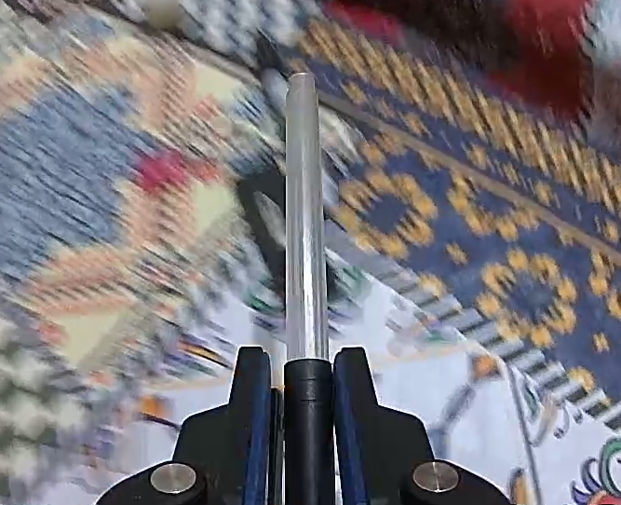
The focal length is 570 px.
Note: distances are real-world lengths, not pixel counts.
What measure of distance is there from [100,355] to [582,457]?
0.636 feet

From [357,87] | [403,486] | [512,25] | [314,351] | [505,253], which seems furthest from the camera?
[512,25]

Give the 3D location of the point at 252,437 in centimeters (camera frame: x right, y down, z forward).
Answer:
(-0.9, 3.0, 9.0)

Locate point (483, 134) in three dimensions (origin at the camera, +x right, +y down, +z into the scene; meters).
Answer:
(0.085, -0.057, 0.267)

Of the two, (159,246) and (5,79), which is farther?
(5,79)

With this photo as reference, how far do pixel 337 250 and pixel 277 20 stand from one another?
0.163m

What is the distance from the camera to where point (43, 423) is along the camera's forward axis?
0.686 ft

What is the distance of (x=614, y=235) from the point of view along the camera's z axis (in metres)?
0.232

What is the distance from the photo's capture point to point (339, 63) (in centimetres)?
29.9

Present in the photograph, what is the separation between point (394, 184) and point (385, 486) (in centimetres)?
18.9

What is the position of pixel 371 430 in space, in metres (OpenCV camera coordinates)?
(0.010, 0.030, 0.093)

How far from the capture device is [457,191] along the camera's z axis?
0.251 meters

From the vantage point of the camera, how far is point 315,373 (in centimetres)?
11.3

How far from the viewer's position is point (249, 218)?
0.828ft

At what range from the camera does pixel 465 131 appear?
0.269 meters

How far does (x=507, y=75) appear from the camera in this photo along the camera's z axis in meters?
0.343

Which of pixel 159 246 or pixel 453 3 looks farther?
pixel 453 3

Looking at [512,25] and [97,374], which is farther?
[512,25]

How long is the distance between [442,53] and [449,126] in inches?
4.86

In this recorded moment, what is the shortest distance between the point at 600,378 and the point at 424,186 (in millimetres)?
114

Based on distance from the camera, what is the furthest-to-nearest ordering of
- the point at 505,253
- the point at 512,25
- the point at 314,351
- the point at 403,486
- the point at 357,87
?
the point at 512,25 > the point at 357,87 > the point at 505,253 > the point at 314,351 > the point at 403,486

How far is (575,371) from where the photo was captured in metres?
0.204
